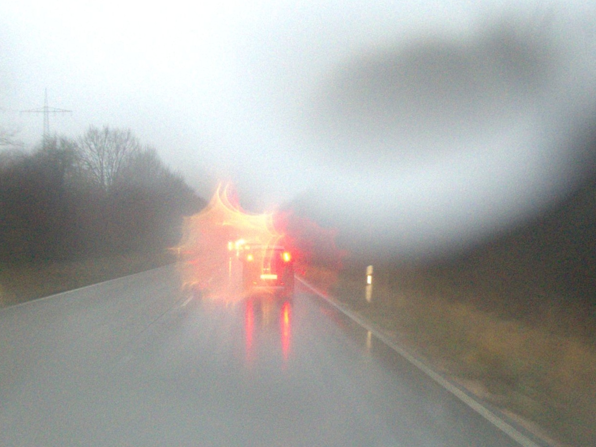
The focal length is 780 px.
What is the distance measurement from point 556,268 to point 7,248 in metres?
20.6

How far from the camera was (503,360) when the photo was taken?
10.0 metres

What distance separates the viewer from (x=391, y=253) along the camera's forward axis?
19148 millimetres

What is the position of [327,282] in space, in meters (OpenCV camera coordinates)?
(0.72, 1.39, 19.13)

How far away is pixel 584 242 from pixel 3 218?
21124mm

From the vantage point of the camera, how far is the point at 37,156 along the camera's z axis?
135 ft

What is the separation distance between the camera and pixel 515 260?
854 inches

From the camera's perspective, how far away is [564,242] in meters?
18.0

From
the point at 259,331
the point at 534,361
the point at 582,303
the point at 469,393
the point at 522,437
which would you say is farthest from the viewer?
the point at 259,331

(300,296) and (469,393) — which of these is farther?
(300,296)

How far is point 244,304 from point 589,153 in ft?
35.2

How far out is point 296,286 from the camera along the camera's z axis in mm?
23676

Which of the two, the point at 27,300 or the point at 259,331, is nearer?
the point at 27,300

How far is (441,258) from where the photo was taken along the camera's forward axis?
94.5ft

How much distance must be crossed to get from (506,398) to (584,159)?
12487 mm

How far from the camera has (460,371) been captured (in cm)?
954

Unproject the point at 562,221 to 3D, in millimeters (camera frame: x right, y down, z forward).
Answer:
(5944, -34, 17704)

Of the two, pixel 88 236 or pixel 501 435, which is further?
pixel 88 236

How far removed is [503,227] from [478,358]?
13.3 metres

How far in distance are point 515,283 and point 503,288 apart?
25.1 inches

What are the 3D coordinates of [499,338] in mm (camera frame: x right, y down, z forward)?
(2804, 1527, 10884)

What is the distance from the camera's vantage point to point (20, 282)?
2937cm

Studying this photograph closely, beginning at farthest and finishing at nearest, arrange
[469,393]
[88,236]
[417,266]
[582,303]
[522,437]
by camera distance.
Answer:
[88,236] → [417,266] → [582,303] → [469,393] → [522,437]
